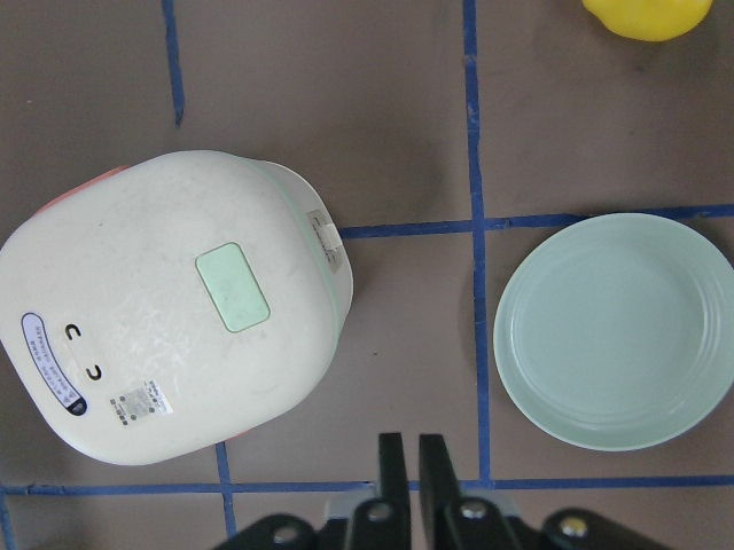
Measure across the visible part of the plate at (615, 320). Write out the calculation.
True size ≈ 20.2 cm
Edge pixels: (614, 214), (614, 449)
Apparent size = 449 - 214 = 235 px
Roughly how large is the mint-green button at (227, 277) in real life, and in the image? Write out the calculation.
True size ≈ 4.5 cm
Edge pixels: (214, 248), (250, 325)
Apparent size = √((250 - 214)² + (325 - 248)²) = 85 px
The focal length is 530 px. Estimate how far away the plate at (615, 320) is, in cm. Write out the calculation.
Depth = focal length × true size / apparent size = 530 × 20.2 / 235 = 45.6 cm
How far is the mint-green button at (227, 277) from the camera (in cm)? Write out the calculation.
Depth = focal length × true size / apparent size = 530 × 4.5 / 85 = 28.1 cm
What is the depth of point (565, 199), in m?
0.44
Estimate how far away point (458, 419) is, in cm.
48.1
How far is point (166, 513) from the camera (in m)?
0.52
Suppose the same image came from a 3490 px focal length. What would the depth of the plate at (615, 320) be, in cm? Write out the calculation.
Depth = focal length × true size / apparent size = 3490 × 20.2 / 235 = 300.0 cm
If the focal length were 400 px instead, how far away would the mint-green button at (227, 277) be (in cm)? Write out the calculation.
Depth = focal length × true size / apparent size = 400 × 4.5 / 85 = 21.2 cm
